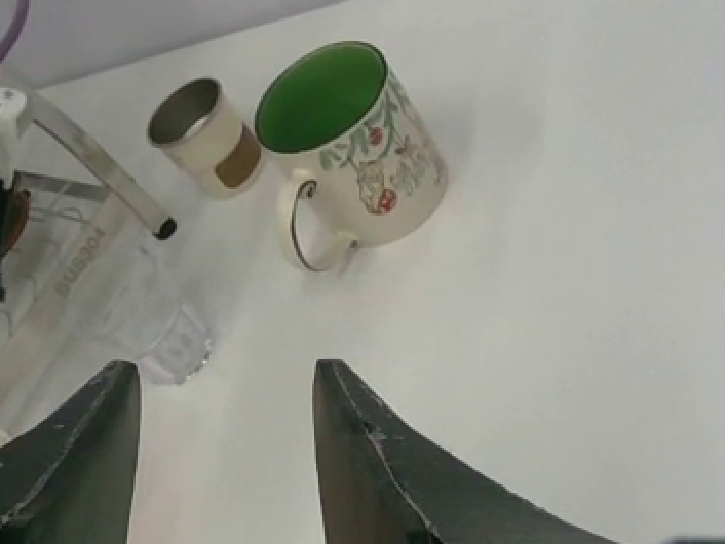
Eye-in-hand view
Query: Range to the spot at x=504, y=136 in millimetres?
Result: 601
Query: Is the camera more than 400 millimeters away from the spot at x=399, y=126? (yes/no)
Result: Yes
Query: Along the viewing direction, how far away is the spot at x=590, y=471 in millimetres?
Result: 439
